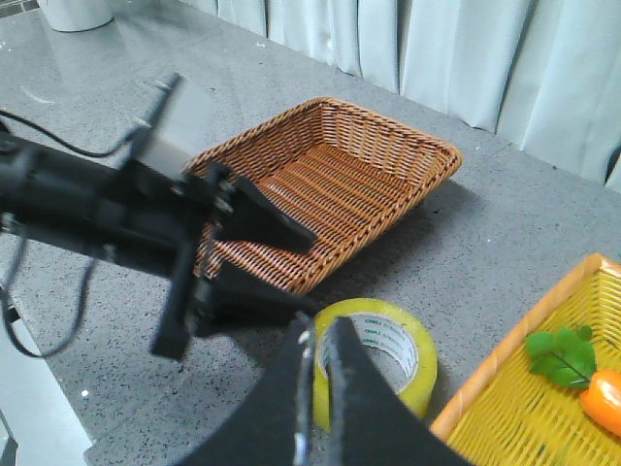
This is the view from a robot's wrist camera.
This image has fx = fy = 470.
Q: i need the depth for the surface at (142, 401)
A: 16 inches
Q: How far off is the surface at (394, 354) from whoever took this picture?
A: 17 inches
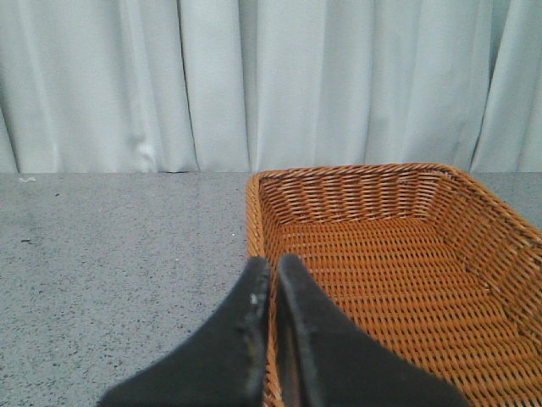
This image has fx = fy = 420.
Q: i need the depth for the surface at (413, 288)
A: 14 inches
Q: How far off is the surface at (161, 284) from whoever took this picture?
A: 16 inches
